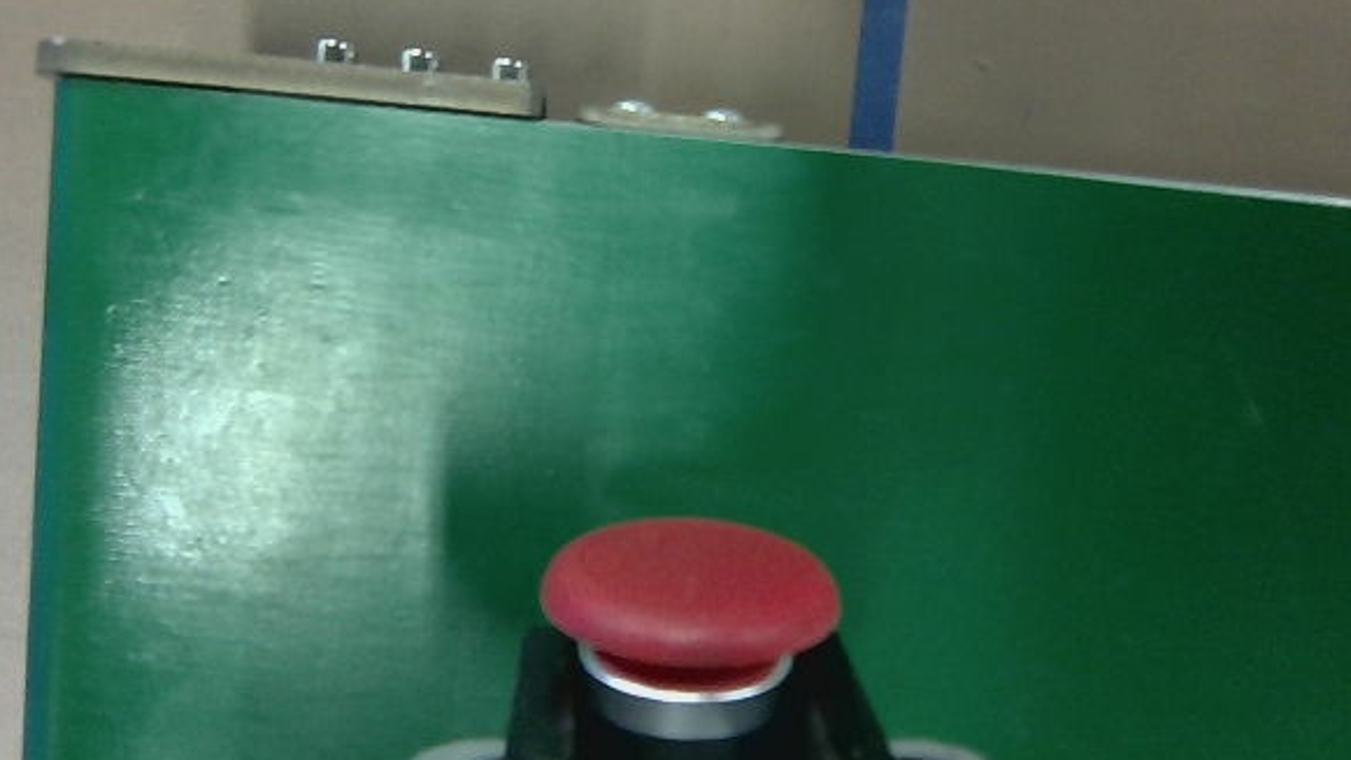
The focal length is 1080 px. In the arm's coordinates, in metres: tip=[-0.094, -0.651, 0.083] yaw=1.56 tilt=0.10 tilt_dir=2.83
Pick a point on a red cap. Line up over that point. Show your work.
Red cap: at (687, 603)
Where the gripper would land: (696, 692)
Gap right in the picture ≈ -0.003 m
Gap up in the picture ≈ 0.019 m
Picture right, in the arm's axes = (cos(yaw), sin(yaw)) = (cos(1.56), sin(1.56)) = (0.011, 1.000)
Picture up, in the arm's axes = (-sin(yaw), cos(yaw)) = (-1.000, 0.011)
Move = gap right × picture right + gap up × picture up = -0.003 × (0.011, 1.000) + 0.019 × (-1.000, 0.011) = (-0.019, -0.003) m
New position = tip + move = (-0.094, -0.651) + (-0.019, -0.003) = (-0.113, -0.654) m
Length of the move = √((-0.019)² + (-0.003)²) = 0.019 m
Lined up already (within 0.02 m)? 0.019 < 0.02, so yes
